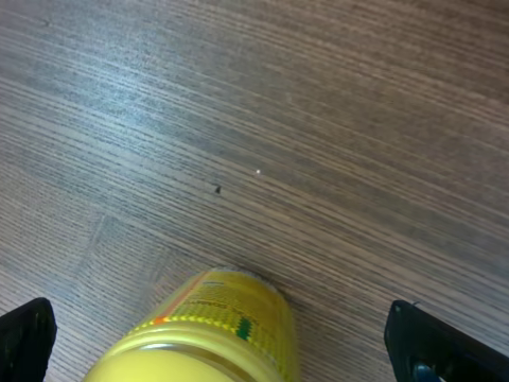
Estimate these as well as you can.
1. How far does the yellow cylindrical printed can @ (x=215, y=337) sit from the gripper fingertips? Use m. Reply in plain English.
Measured at the fingertips, my distance to the yellow cylindrical printed can @ (x=215, y=337) is 0.013 meters.
